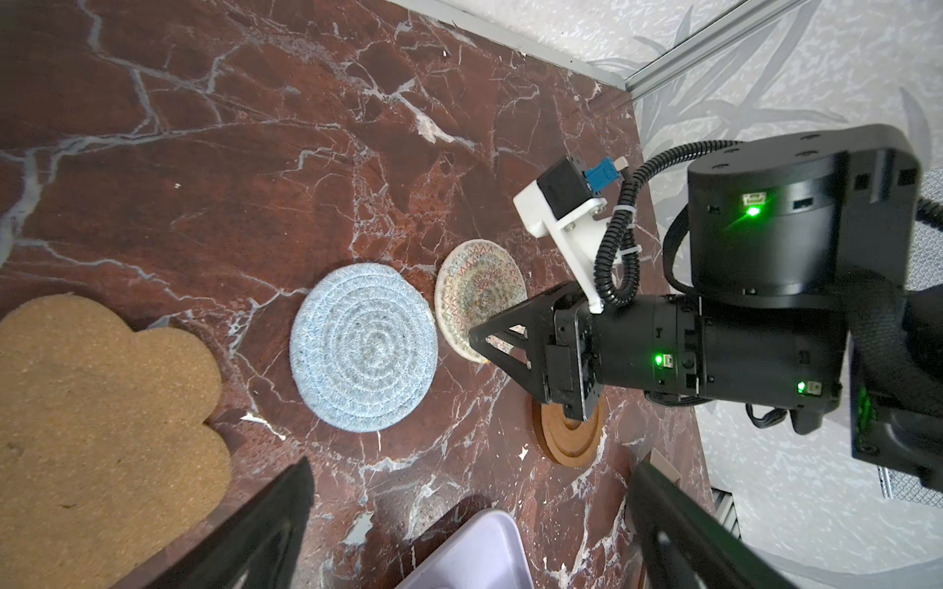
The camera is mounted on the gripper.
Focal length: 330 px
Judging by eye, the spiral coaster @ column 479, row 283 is 30.0 cm from the camera.
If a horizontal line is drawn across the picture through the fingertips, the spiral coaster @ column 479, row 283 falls above it.
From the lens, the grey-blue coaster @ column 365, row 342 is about 23.0 cm away.
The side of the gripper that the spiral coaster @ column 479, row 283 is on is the right.
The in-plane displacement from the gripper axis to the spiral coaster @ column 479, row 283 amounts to 1.2 cm to the right and 3.9 cm down.
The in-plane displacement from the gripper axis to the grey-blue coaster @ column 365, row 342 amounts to 7.0 cm to the left and 4.4 cm down.
